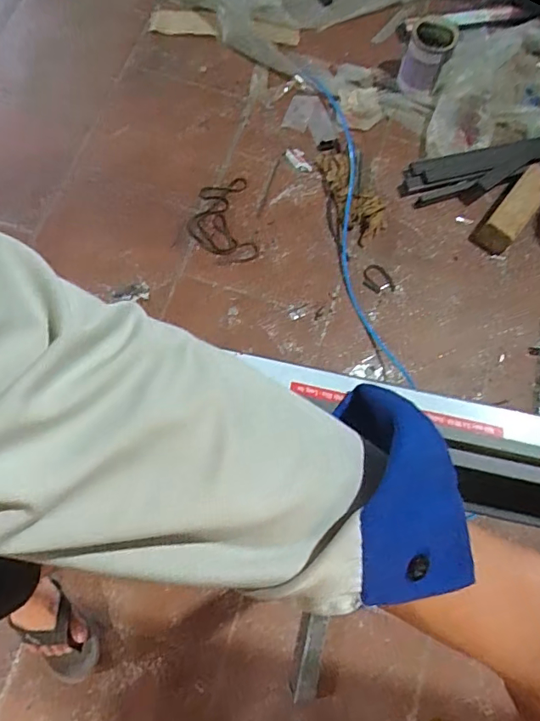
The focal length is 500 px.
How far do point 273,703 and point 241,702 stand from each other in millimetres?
66

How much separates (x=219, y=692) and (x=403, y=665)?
38.8 centimetres

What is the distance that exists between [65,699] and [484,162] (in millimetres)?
1571

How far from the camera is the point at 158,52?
1429 millimetres

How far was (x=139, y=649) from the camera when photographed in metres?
1.04

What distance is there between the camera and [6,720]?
1.01 meters

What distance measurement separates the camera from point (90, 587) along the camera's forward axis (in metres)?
1.07

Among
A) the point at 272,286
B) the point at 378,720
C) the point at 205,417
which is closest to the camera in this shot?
the point at 205,417

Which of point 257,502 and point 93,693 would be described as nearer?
point 257,502

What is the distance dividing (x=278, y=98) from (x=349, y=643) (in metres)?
1.37

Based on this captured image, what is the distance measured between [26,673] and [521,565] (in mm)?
1137

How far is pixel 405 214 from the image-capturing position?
1.30 meters

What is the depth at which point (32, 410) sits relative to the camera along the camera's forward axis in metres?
0.16

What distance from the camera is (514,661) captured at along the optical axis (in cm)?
24.9

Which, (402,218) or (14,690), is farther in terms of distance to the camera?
(402,218)

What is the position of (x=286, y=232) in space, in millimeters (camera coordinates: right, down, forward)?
(43, -334, 1299)

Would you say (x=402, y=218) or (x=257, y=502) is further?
(x=402, y=218)

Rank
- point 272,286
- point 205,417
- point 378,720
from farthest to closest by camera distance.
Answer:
point 272,286, point 378,720, point 205,417

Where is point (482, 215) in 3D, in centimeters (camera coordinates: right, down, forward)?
(54.8, -37.3, 128.1)

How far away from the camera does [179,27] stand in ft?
4.88

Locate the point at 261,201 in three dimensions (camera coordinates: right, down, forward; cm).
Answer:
(-2.4, -42.2, 132.4)

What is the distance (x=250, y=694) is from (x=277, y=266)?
3.185 ft

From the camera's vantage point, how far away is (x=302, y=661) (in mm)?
1004
